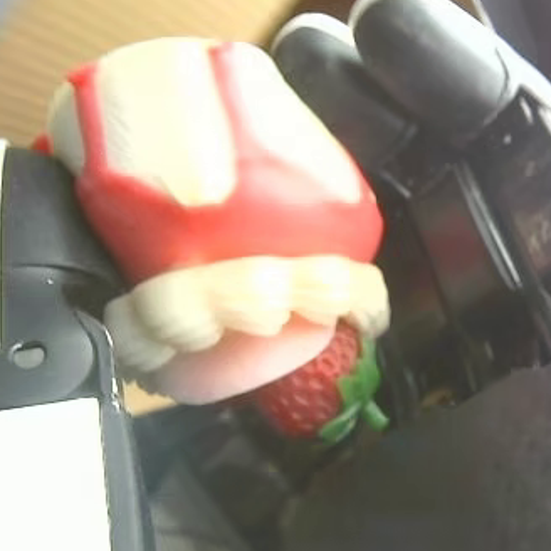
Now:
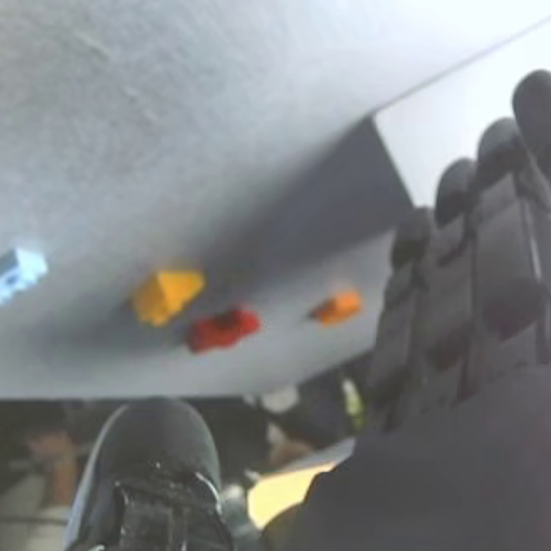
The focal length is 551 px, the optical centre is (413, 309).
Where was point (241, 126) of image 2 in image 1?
out of view
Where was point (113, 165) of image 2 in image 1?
out of view
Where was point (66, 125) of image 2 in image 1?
out of view
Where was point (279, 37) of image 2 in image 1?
out of view
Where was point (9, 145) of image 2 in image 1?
out of view
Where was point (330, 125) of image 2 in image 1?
out of view
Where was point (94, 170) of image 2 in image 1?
out of view
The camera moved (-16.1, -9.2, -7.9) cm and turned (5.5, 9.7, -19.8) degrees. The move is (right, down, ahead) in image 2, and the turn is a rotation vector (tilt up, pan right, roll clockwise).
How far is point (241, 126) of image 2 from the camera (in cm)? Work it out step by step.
In image 1: out of view, so can't triangulate
Estimated depth ≈ 24.6 cm
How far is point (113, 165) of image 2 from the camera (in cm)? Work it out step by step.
In image 1: out of view, so can't triangulate
Estimated depth ≈ 23.4 cm
